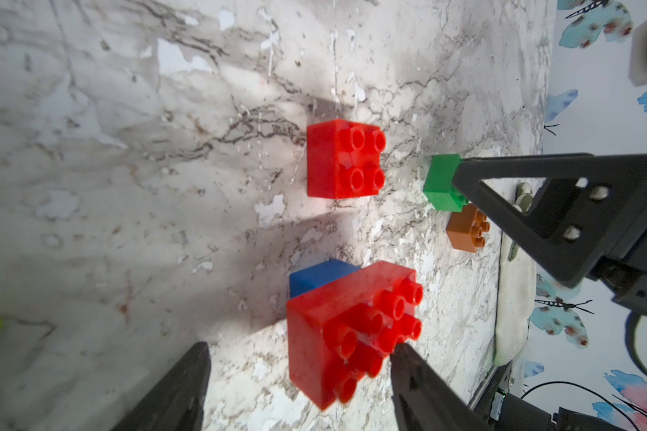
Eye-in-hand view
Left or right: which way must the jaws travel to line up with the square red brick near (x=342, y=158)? Right.
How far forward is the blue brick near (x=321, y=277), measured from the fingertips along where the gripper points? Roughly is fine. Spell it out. Three centimetres.
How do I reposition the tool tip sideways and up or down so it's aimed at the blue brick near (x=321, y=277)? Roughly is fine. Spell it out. One centimetre right; one centimetre up.
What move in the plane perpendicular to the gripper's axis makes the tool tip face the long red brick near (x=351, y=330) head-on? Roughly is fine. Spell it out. Two centimetres right; two centimetres up.
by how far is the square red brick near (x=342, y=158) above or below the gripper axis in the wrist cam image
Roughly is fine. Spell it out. Six centimetres up.
